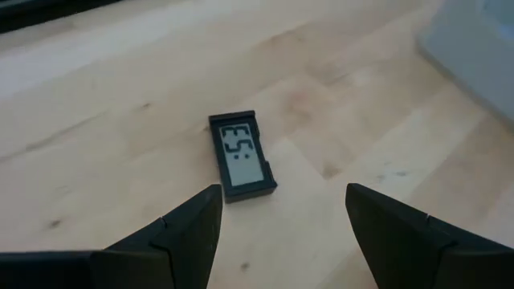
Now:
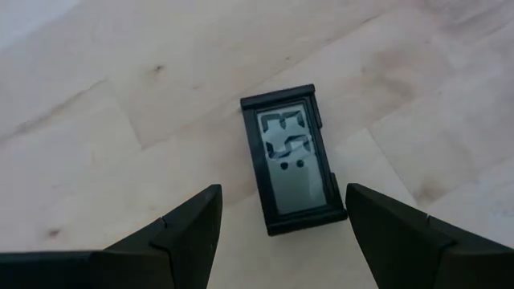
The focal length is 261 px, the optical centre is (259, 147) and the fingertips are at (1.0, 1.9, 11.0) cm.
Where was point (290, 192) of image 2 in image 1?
[240, 173]
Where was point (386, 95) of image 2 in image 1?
[296, 118]
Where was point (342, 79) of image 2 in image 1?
[270, 110]
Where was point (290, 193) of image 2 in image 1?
[240, 174]
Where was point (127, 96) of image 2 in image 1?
[122, 123]
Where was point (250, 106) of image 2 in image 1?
[215, 121]
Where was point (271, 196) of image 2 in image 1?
[227, 176]
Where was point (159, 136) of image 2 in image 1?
[147, 148]
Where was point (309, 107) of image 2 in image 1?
[252, 123]
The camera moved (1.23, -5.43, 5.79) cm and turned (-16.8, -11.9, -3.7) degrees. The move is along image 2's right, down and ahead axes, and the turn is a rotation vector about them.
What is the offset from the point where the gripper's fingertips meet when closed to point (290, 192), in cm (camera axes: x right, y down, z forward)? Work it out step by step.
In image 1: (240, 173)
Lens distortion: small
With the camera's turn undone = (240, 173) rotated by (16.8, 11.9, 3.7) degrees = (296, 96)
Disparity in y = 96 − 192 = -96 px
Pixels from centre = 96 − 147 = -51 px
Depth = (focal length × move down − pixels from centre × move ahead) ÷ disparity = (261 × (-5.43) − (-51) × 5.79) ÷ (-96) = (-1417.23 − (-295.29)) ÷ (-96) = -1121.94 ÷ (-96) = 11.7 cm
Right of the camera = (x − centre x) × depth ÷ focal length = (290 − 259) × 11.7 ÷ 261 = 1.4 cm
Down from the camera = (y − centre y) × depth ÷ focal length = (192 − 147) × 11.7 ÷ 261 = 2.0 cm
From the fingertips = (right, down, depth) − fingertips = (1.4, 2.0, 11.7) − (1.0, 1.9, 11.0) = (0.4, 0.1, 0.7) cm
Between the fingers? maybe
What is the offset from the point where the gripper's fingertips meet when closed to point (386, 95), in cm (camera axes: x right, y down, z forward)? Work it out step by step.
In image 1: (296, 118)
Lens distortion: small
With the camera's turn undone = (296, 118) rotated by (16.8, 11.9, 3.7) degrees = (365, 36)
Disparity in y = 36 − 95 = -59 px
Pixels from centre = 36 − 147 = -111 px
Depth = (focal length × move down − pixels from centre × move ahead) ÷ disparity = (261 × (-5.43) − (-111) × 5.79) ÷ (-59) = (-1417.23 − (-642.69)) ÷ (-59) = -774.54 ÷ (-59) = 13.1 cm
Right of the camera = (x − centre x) × depth ÷ focal length = (386 − 259) × 13.1 ÷ 261 = 6.4 cm
Down from the camera = (y − centre y) × depth ÷ focal length = (95 − 147) × 13.1 ÷ 261 = -2.6 cm
From the fingertips = (right, down, depth) − fingertips = (6.4, -2.6, 13.1) − (1.0, 1.9, 11.0) = (5.4, -4.5, 2.1) cm
Between the fingers? no
